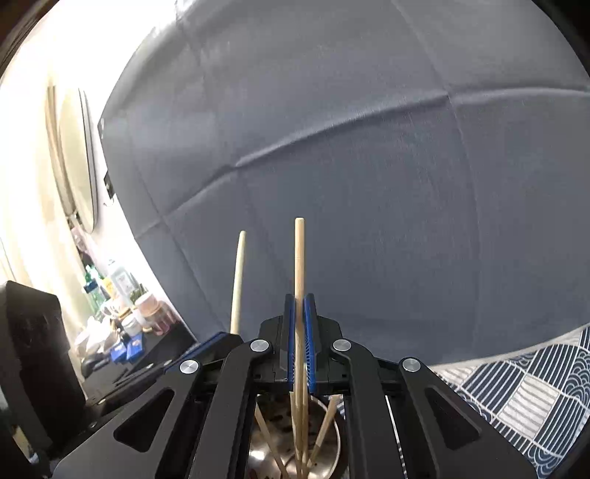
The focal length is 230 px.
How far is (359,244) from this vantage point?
203 millimetres

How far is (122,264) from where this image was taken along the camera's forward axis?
531 mm

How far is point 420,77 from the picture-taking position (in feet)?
0.376

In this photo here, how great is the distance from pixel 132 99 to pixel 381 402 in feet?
1.504

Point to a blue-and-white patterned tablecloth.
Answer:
(516, 398)

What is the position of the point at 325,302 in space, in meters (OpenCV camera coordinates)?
(0.036, 0.066, 0.256)

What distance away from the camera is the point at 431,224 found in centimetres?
16.5

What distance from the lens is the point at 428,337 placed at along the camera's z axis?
217mm

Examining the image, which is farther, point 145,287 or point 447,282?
point 145,287

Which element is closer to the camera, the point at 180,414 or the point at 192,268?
the point at 180,414

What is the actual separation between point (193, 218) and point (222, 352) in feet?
0.719

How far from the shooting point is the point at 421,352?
23.2cm

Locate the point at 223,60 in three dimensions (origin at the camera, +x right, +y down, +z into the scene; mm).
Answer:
(-74, -192, 169)

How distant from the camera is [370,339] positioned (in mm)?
255

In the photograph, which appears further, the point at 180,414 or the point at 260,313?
the point at 260,313

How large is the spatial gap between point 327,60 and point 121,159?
412 millimetres

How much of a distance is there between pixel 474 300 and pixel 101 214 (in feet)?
2.774

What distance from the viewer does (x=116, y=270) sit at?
51.2 cm
